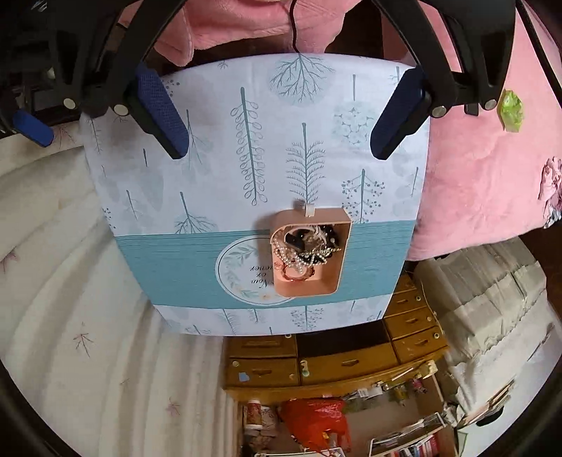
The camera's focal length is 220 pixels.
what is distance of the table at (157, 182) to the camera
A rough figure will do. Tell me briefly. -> The table at (157, 182) sits 0.33 metres from the camera.
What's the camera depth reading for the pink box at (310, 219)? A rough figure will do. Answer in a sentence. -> Seen from the camera, the pink box at (310, 219) lies at a depth of 0.34 metres.
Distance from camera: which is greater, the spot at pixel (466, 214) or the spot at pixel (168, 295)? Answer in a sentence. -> Comparing the spot at pixel (168, 295) and the spot at pixel (466, 214), the more distant object is the spot at pixel (466, 214).
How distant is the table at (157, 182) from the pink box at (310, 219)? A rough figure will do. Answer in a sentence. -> A straight line from the pink box at (310, 219) to the table at (157, 182) would be 0.27 metres long.
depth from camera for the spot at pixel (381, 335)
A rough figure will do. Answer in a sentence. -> The spot at pixel (381, 335) is at a depth of 0.94 metres.
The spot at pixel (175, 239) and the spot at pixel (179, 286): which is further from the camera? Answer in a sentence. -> In terms of distance to the camera, between the spot at pixel (175, 239) and the spot at pixel (179, 286) the larger belongs to the spot at pixel (179, 286).
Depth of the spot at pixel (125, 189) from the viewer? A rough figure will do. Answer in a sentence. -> The range from the camera to the spot at pixel (125, 189) is 0.33 metres.
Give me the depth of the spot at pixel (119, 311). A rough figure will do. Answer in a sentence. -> The distance between the camera and the spot at pixel (119, 311) comes out to 0.35 metres.
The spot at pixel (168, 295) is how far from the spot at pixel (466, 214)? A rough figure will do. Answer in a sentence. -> A string stretched from the spot at pixel (466, 214) to the spot at pixel (168, 295) would measure 0.96 metres.
